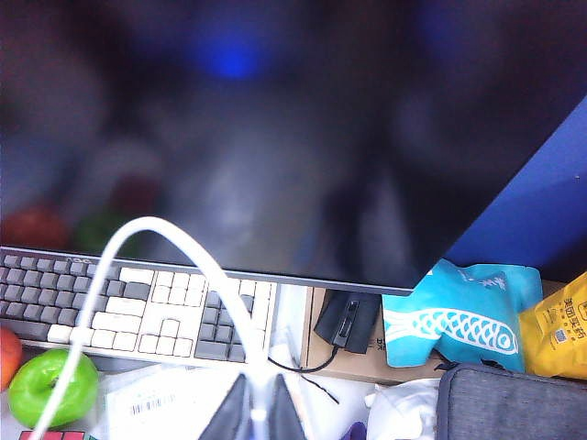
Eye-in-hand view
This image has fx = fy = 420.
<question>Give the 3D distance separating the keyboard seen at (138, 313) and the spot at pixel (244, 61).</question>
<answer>Straight line: 382 millimeters.</answer>
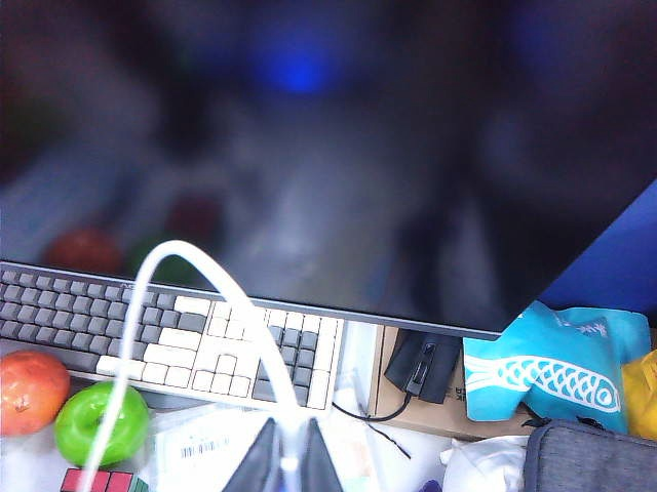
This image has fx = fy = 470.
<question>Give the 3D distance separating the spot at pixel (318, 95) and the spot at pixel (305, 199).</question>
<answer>Straight line: 74 millimeters.</answer>
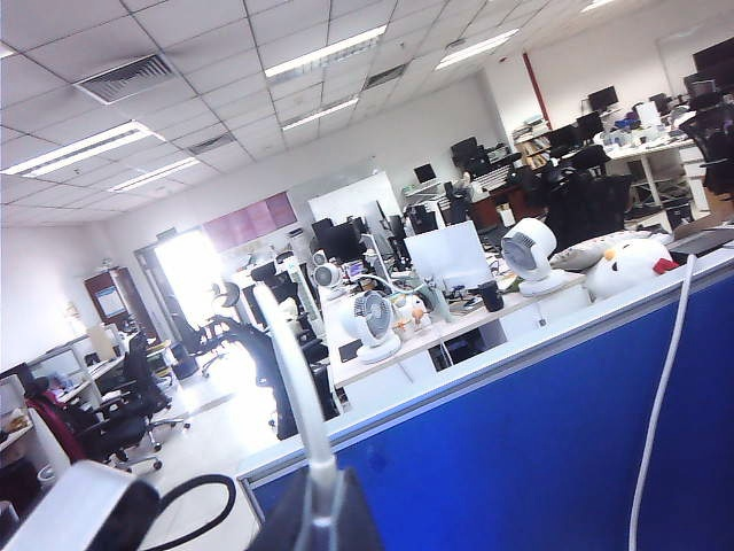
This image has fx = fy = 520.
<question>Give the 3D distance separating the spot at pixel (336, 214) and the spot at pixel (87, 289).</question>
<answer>Straight line: 3077 millimeters.</answer>
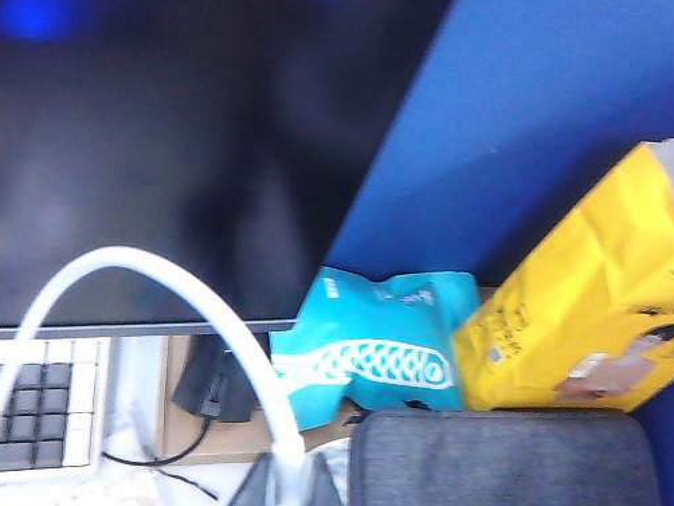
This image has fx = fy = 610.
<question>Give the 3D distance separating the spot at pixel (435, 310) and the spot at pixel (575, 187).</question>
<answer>Straight line: 178 millimeters.</answer>
